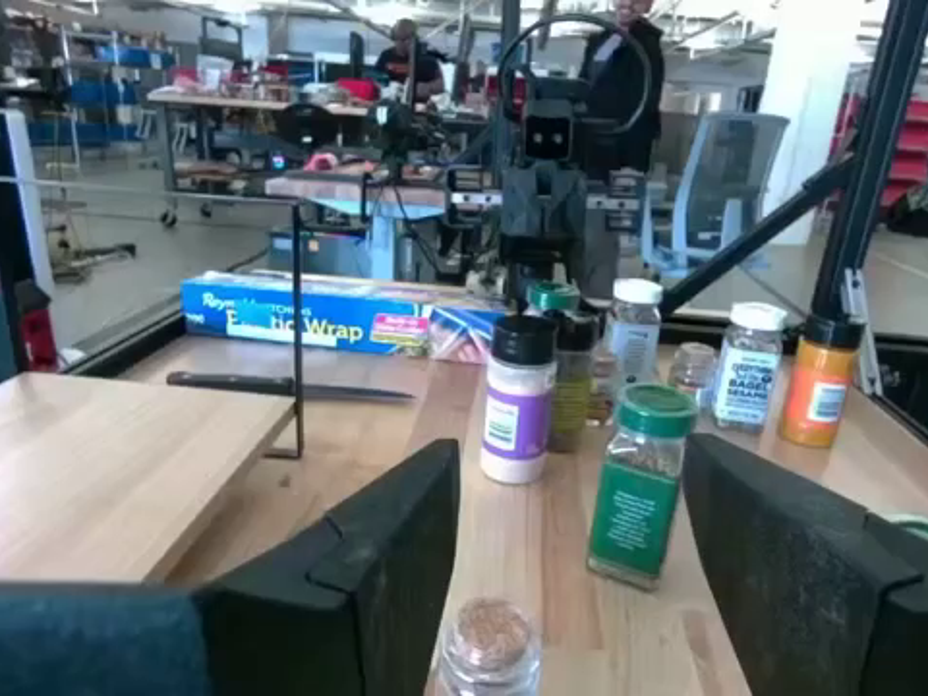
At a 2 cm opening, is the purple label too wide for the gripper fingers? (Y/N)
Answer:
Y
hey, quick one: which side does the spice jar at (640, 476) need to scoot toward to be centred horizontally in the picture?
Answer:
Left
